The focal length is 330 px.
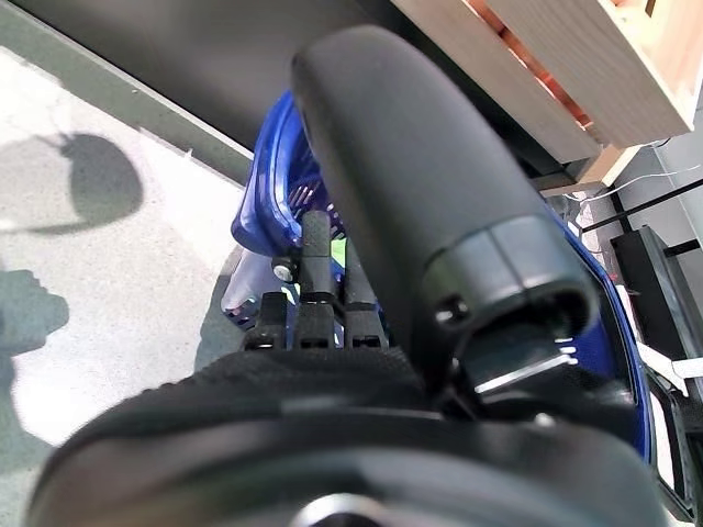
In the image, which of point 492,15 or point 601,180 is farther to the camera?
point 601,180

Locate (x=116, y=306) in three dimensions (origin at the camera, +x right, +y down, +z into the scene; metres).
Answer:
(-0.292, 0.066, 0.425)

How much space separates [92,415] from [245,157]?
43.6cm

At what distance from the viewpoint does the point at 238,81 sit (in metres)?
0.506

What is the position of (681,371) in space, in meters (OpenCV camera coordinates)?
(1.036, 0.365, 1.032)

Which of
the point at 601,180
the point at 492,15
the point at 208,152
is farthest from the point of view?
the point at 208,152

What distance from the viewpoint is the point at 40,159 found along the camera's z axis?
43.6 centimetres

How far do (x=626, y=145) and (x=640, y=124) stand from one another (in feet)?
0.104

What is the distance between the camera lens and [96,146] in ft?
1.568

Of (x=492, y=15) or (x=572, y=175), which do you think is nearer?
(x=492, y=15)

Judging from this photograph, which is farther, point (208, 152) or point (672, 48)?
point (208, 152)

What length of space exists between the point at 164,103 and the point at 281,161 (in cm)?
46.1

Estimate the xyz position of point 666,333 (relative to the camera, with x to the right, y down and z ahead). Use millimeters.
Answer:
(1119, 277, 1176)

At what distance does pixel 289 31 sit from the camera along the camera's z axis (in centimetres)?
40.0

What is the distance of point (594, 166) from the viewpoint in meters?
0.401

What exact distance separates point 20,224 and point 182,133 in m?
0.257

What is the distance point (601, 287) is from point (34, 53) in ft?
2.736

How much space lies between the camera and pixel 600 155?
396 mm

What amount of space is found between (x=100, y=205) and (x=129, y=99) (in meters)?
0.192

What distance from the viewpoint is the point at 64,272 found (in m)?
0.409

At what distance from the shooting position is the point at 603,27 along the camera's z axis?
25.8 centimetres

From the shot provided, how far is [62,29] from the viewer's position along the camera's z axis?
501 millimetres

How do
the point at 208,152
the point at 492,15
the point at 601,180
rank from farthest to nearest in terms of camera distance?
the point at 208,152, the point at 601,180, the point at 492,15
